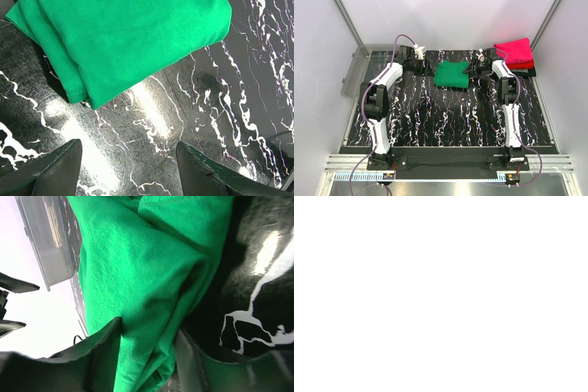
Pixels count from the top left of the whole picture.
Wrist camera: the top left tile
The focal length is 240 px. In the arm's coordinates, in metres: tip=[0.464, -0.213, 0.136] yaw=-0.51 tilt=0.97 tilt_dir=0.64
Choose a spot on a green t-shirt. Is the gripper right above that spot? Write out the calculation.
Green t-shirt: at (119, 30)
Going straight down, the gripper lands at: (72, 132)
Offset right in the picture ≈ 0.031 m
Offset up in the picture ≈ 0.102 m
Picture right, in the arm's axes = (cos(yaw), sin(yaw)) = (cos(-0.51), sin(-0.51)) = (0.873, -0.488)
Picture up, in the arm's axes = (-sin(yaw), cos(yaw)) = (0.488, 0.873)
Move = offset right × picture right + offset up × picture up = 0.031 × (0.873, -0.488) + 0.102 × (0.488, 0.873) = (0.077, 0.074) m
New position = tip + move = (0.464, -0.213) + (0.077, 0.074) = (0.541, -0.139) m
Distance to move = √(0.077² + 0.074²) = 0.107 m
Lined up (within 0.02 m)? 0.107 ≥ 0.02, so no
